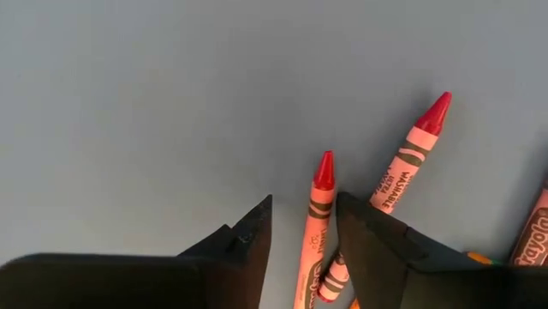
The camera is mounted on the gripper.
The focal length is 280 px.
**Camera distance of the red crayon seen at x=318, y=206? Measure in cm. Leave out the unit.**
10.2

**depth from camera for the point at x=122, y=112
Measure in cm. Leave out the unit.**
10.2

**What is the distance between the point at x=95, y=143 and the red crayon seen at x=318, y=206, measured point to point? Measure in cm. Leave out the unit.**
8.9

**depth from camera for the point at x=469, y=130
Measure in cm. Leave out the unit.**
9.3

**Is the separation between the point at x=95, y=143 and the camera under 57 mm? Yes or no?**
no

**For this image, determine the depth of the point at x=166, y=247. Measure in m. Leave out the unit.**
0.121

